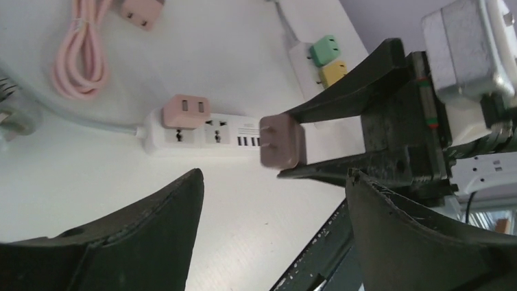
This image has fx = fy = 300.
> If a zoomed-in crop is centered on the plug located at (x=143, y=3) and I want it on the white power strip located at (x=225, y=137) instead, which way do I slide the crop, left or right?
right
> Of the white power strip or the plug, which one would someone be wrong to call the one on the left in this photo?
the white power strip
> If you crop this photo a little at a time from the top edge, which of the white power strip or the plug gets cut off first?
the plug
